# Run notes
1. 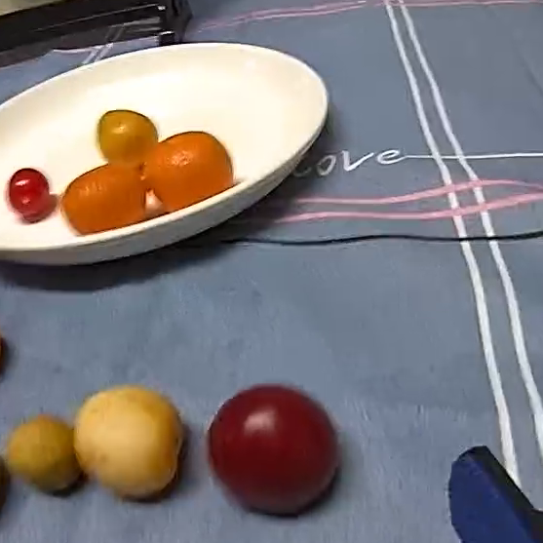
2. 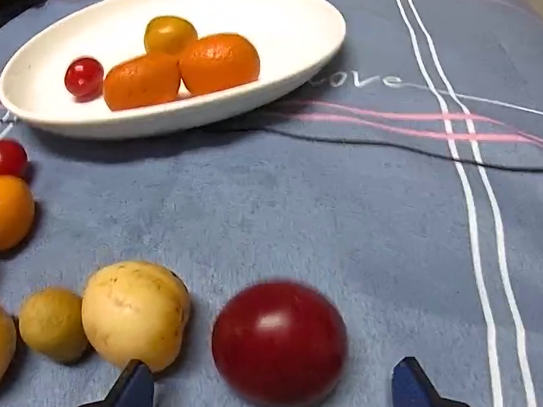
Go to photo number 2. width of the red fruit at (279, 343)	4 cm
